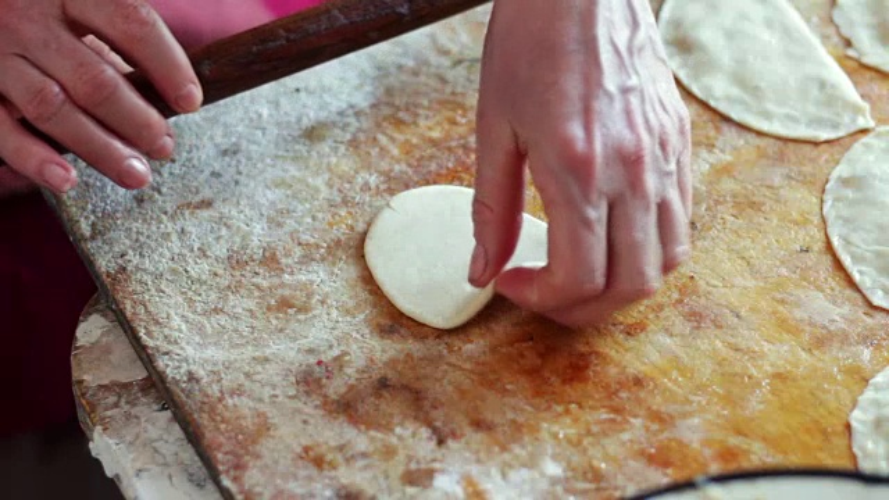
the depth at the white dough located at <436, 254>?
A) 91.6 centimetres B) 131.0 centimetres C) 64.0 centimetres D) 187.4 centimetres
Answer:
C
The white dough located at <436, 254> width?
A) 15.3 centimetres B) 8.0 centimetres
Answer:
B
